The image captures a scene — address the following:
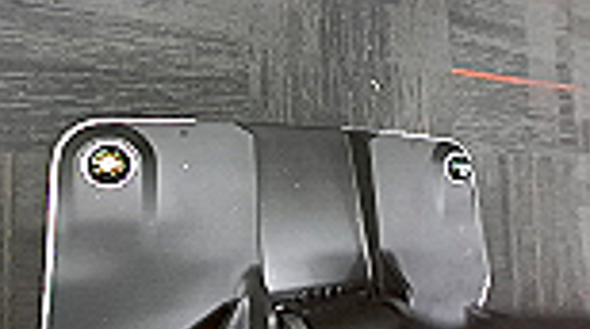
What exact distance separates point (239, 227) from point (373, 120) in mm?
569

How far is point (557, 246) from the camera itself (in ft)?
3.944

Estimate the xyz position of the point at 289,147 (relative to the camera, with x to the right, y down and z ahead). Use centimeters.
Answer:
(-0.9, -2.6, 52.5)

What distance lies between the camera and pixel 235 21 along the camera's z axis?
2.462ft

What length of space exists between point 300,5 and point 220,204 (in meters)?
0.588

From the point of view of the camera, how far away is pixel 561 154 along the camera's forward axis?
1.244m

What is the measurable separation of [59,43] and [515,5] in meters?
1.336

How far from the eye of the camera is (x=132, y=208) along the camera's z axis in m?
0.397

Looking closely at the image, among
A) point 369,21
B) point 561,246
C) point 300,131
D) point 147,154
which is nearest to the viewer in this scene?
point 147,154

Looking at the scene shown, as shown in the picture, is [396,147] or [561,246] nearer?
[396,147]

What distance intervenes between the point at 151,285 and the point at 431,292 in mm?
427

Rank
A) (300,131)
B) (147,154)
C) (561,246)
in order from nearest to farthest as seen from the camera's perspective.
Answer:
(147,154) < (300,131) < (561,246)

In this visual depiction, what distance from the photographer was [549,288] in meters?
1.172

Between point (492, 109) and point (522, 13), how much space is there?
392 millimetres

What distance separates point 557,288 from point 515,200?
380 millimetres

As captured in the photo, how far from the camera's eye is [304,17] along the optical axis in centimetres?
82.8

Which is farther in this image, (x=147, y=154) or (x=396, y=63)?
(x=396, y=63)

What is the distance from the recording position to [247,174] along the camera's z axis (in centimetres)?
46.0

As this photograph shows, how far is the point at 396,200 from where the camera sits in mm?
558

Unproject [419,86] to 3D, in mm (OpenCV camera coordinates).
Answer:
(351, -222, 978)

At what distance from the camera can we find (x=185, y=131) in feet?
1.418

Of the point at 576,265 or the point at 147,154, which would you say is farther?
the point at 576,265

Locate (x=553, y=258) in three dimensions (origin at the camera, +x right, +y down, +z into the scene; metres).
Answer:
(0.896, 0.326, 1.189)
